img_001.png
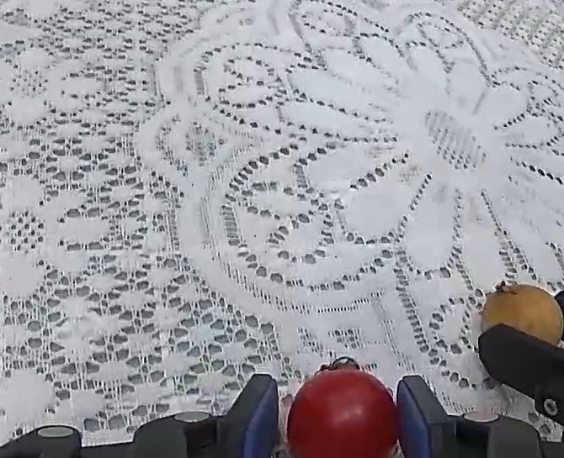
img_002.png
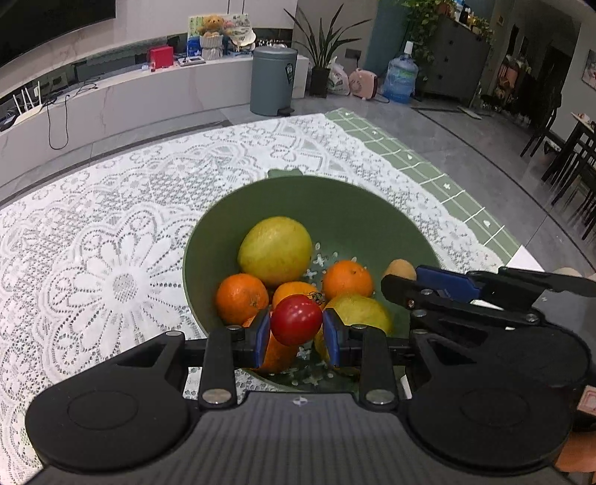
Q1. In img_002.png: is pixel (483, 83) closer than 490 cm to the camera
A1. Yes.

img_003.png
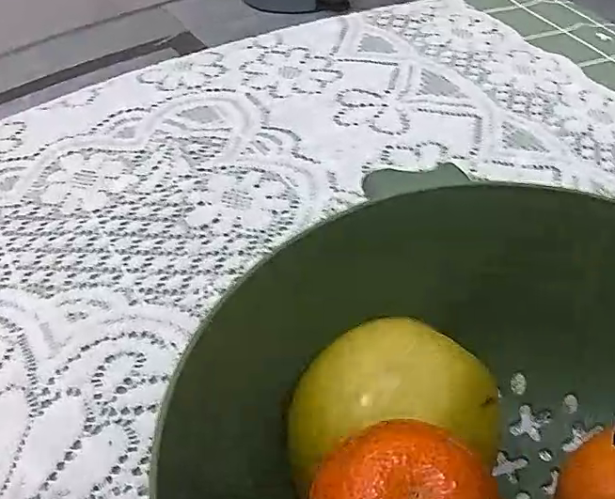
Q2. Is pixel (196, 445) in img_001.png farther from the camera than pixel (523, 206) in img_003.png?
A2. No.

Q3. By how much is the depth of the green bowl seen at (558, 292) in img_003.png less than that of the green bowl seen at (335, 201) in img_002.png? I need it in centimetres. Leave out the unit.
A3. 4.1

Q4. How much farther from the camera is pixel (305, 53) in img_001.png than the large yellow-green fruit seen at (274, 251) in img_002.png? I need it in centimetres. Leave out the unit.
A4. 5.3

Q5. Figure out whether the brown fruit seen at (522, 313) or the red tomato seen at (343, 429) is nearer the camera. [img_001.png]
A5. red tomato

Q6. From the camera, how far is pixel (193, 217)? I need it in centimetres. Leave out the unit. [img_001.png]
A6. 20.6

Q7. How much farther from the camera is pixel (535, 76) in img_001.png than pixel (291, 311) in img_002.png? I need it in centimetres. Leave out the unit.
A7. 18.3

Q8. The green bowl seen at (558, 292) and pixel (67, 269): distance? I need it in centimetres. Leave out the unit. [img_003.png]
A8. 21.5

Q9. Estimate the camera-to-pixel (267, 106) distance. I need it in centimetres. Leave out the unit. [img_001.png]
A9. 25.0

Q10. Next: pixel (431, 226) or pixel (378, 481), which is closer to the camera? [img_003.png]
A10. pixel (378, 481)

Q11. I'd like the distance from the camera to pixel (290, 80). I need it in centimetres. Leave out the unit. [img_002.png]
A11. 136.8

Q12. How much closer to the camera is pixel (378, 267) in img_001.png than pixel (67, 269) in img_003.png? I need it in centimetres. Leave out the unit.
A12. 10.3

